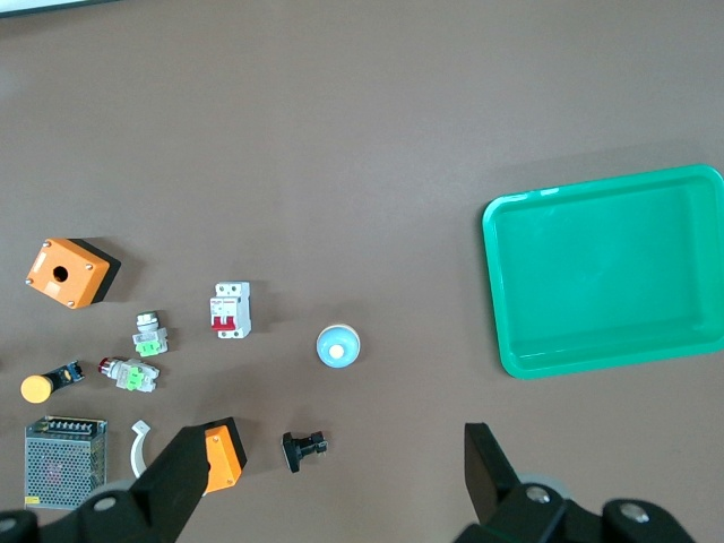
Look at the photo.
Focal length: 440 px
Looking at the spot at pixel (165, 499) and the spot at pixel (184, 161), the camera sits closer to the spot at pixel (165, 499).
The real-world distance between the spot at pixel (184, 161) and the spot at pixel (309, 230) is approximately 0.209 m.
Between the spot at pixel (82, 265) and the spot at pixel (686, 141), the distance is 0.864 m.
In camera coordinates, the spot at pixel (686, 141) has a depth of 0.616 m.
